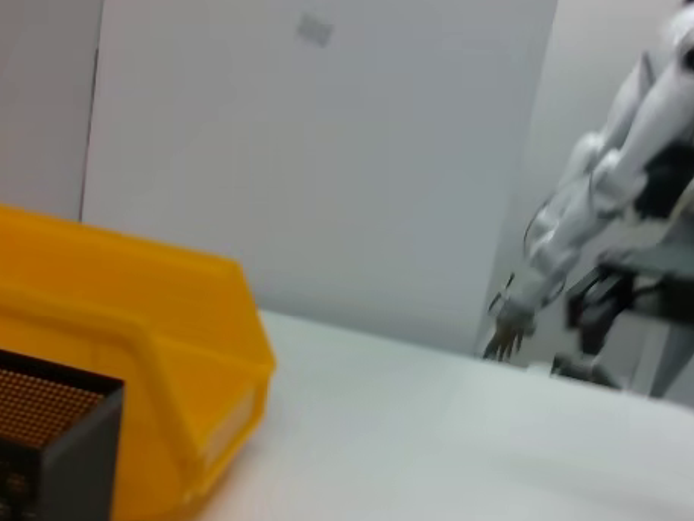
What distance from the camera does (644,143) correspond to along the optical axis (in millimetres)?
1956

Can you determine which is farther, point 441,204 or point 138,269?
point 441,204

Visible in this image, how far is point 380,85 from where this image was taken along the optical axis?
84.4 centimetres

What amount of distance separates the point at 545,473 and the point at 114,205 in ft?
1.578

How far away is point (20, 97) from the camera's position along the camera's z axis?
730 millimetres

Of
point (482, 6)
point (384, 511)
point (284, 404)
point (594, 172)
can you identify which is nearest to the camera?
point (384, 511)

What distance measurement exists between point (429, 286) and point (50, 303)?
499 millimetres

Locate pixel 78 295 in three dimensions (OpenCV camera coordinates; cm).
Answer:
(-16.9, 2.2, 57.6)

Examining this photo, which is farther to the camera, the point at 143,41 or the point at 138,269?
the point at 143,41

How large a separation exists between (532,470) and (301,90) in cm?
40.3

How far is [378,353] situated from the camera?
31.75 inches

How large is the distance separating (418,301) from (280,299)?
134mm

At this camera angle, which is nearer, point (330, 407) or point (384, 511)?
point (384, 511)

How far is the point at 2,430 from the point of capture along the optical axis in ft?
1.311

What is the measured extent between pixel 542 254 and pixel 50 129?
57.56 inches

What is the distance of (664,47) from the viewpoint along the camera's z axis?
2085 millimetres

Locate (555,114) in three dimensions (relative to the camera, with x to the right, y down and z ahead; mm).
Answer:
(618, -434, 2821)

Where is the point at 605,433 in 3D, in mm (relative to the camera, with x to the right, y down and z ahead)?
(200, 135, 727)

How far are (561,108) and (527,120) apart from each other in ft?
6.732

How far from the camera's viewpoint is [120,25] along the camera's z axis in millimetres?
843

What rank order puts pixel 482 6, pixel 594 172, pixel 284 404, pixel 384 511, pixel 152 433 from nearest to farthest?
pixel 152 433
pixel 384 511
pixel 284 404
pixel 482 6
pixel 594 172

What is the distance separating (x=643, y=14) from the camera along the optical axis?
107.90 inches

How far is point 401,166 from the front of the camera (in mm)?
861
